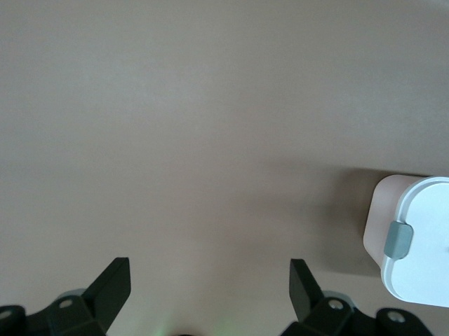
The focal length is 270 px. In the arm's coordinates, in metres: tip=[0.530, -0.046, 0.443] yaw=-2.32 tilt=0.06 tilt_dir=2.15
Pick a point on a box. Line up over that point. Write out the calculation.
Box: at (413, 239)
Spot straight below the gripper: (225, 169)
Gap right in the picture ≈ 0.325 m
Gap up in the picture ≈ -0.105 m
Picture right, in the arm's axes = (cos(yaw), sin(yaw)) = (cos(-2.32), sin(-2.32)) = (-0.681, -0.732)
Picture up, in the arm's axes = (-sin(yaw), cos(yaw)) = (0.732, -0.681)
Move = gap right × picture right + gap up × picture up = 0.325 × (-0.681, -0.732) + (-0.105) × (0.732, -0.681) = (-0.298, -0.166) m
New position = tip + move = (0.530, -0.046) + (-0.298, -0.166) = (0.232, -0.212) m
Length of the move = √((-0.298)² + (-0.166)²) = 0.341 m
Already lined up (within 0.02 m)? 0.341 ≥ 0.02, so no
